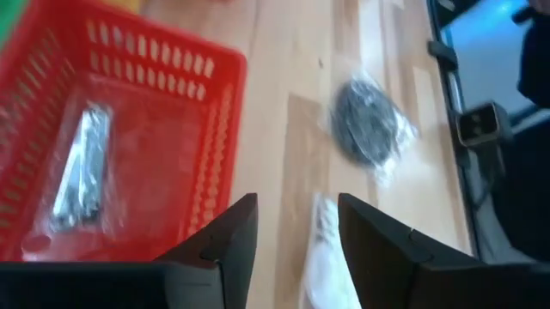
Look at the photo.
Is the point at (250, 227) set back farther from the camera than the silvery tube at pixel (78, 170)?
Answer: No.
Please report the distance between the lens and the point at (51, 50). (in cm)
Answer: I'd estimate 15.9 centimeters.
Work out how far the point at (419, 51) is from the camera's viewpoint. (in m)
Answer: It's roughly 0.391 meters from the lens.
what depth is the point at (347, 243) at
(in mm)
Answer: That's 94 millimeters.
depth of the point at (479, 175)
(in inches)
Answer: The depth is 13.0 inches.
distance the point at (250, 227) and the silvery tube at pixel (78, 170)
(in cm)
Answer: About 14.3 centimeters apart.
